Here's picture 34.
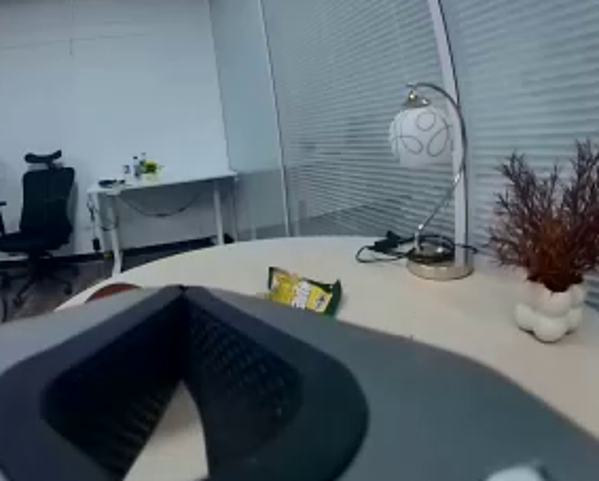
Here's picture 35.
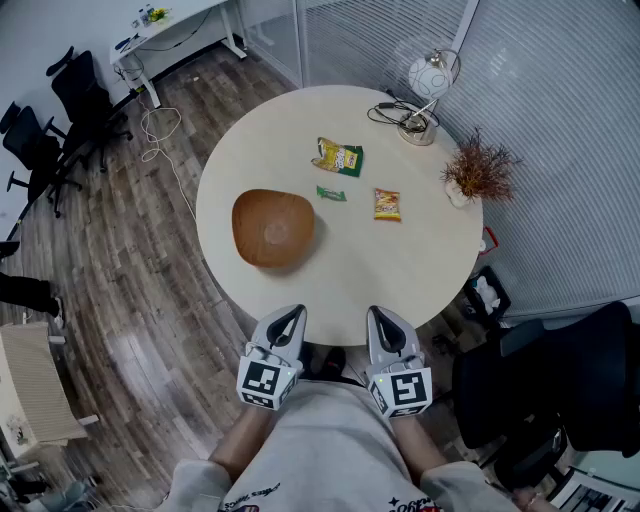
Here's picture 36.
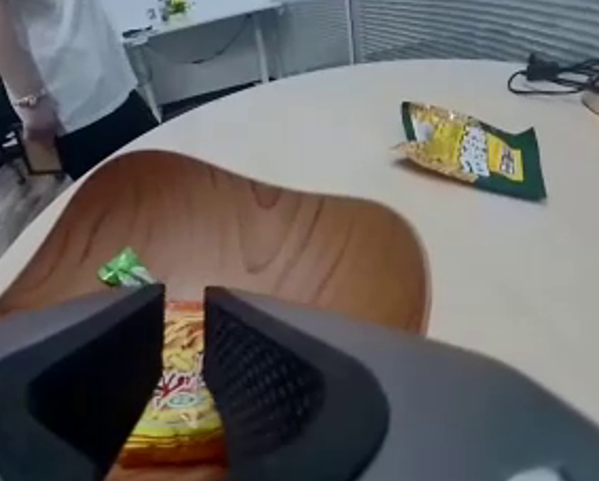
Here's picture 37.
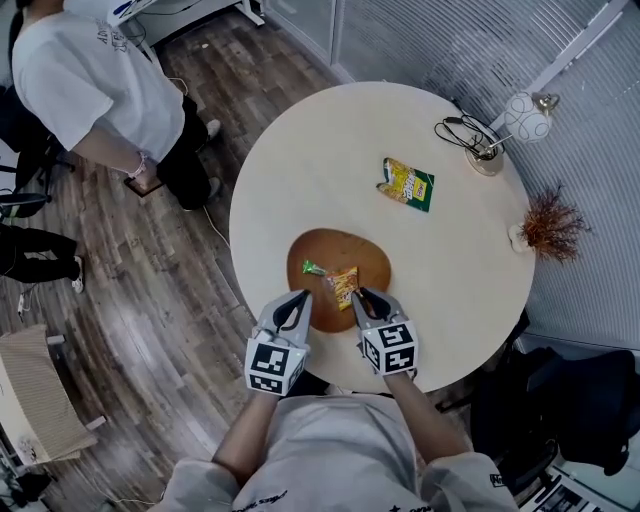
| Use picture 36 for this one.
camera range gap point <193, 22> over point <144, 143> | 1.16 m |
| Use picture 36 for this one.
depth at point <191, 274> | 0.25 m |
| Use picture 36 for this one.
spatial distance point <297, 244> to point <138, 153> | 0.14 m |
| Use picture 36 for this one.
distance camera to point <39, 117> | 0.50 m |
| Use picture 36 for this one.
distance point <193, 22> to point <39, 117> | 1.57 m |
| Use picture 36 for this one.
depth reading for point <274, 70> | 2.25 m |
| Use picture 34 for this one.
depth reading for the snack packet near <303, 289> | 0.68 m |
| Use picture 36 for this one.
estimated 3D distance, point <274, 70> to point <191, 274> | 2.38 m |
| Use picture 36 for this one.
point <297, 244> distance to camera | 0.23 m |
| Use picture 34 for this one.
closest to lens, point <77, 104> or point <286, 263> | Point <286, 263> |
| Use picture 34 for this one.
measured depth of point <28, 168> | 2.00 m |
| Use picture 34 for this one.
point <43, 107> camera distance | 1.94 m |
